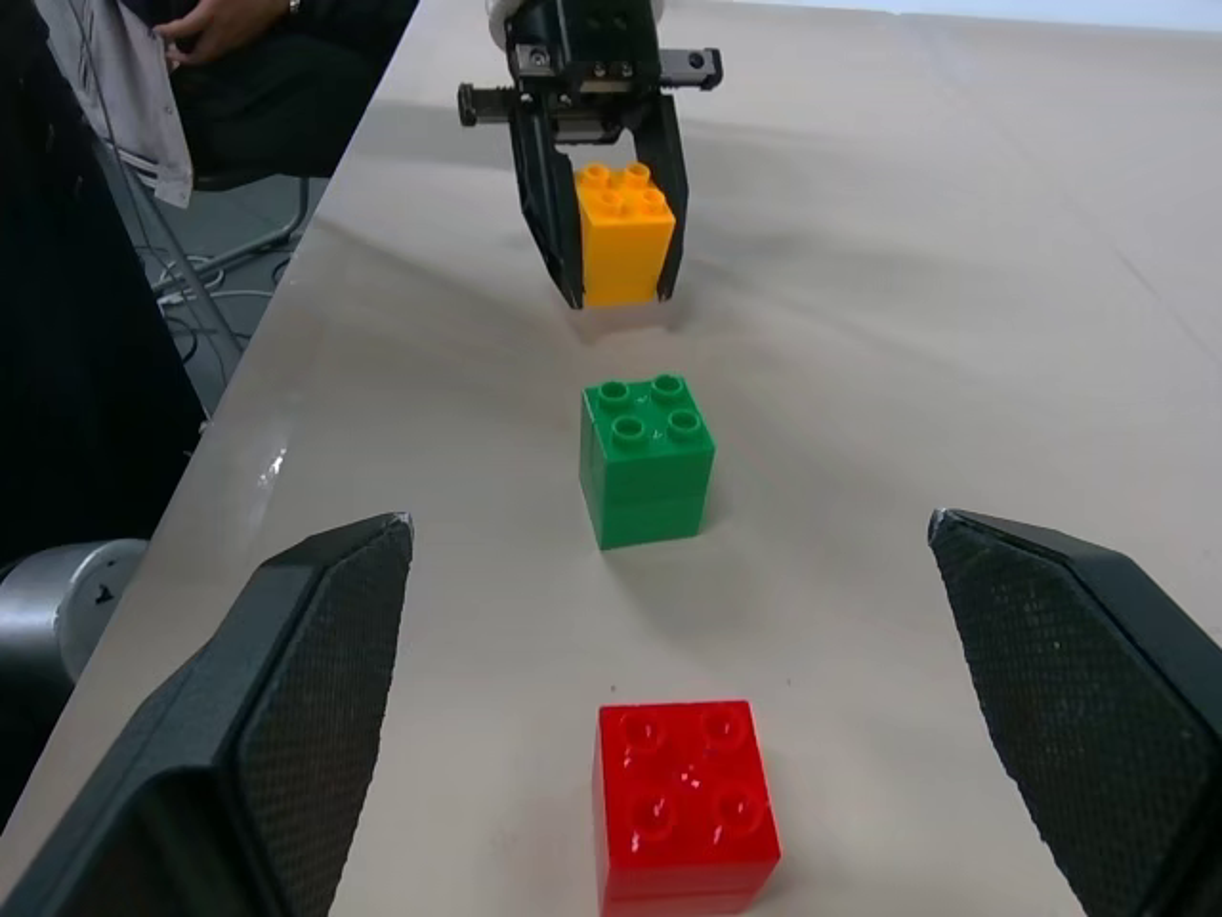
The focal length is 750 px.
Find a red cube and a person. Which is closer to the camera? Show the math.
Red cube: at (686, 805), depth ≈ 14.2 cm
Person: at (212, 29), depth ≈ 96.9 cm
Compare the depths: 14.2 < 96.9
Closer to the camera: red cube
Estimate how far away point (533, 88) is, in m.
0.27
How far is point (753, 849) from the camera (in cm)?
13.7
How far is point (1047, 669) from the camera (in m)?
0.08
